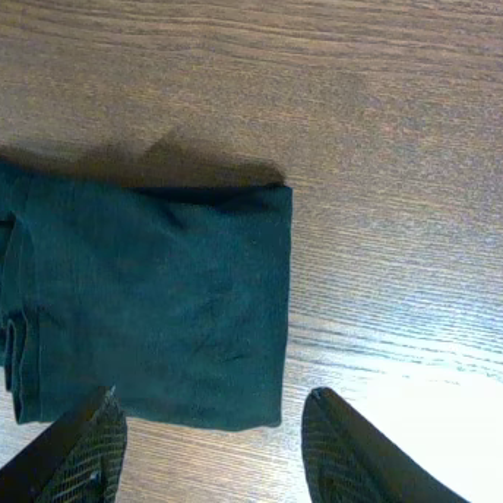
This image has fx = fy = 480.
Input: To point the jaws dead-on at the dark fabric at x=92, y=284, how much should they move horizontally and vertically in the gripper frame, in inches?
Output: left: 2.7 inches / down: 2.7 inches
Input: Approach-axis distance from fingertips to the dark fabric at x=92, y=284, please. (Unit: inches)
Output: 6.6 inches
